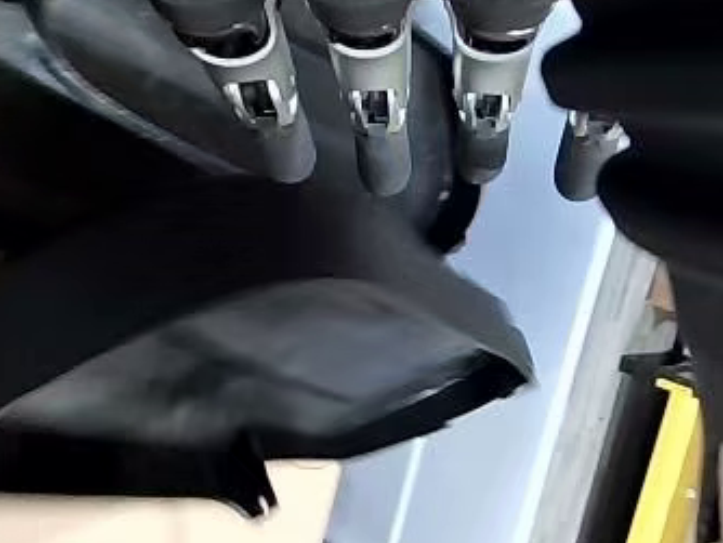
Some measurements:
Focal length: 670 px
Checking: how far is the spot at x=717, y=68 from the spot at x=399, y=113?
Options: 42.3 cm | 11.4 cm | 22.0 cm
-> 11.4 cm
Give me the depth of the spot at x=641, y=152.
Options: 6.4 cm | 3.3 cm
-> 6.4 cm
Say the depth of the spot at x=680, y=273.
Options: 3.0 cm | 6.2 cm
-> 6.2 cm
